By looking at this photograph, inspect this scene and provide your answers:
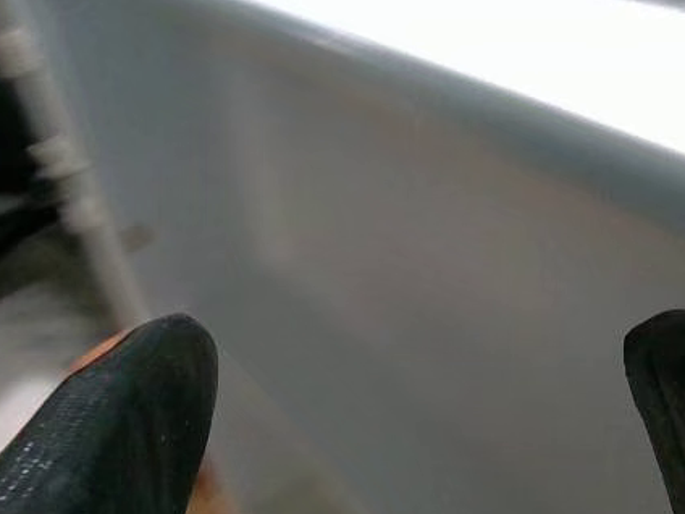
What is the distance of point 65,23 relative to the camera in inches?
10.57

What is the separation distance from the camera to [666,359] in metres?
0.085

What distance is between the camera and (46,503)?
5.9cm

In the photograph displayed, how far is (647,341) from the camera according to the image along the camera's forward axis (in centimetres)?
9.3

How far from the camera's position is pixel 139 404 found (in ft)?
0.242
